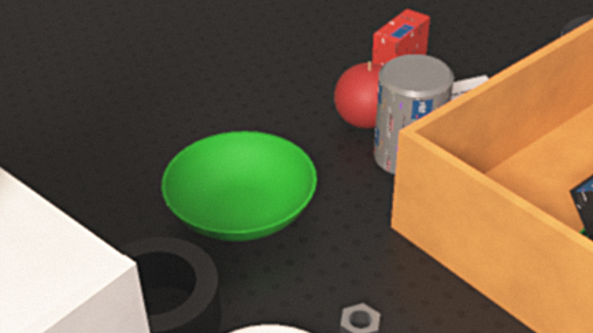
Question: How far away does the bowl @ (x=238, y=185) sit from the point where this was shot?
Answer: 915 millimetres

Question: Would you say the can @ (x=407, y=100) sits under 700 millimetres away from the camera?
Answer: no

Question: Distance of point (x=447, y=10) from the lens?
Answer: 1189 millimetres

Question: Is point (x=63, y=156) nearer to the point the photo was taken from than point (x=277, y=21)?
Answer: yes

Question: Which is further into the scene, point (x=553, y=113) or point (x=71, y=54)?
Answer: point (x=71, y=54)

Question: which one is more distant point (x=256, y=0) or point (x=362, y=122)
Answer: point (x=256, y=0)

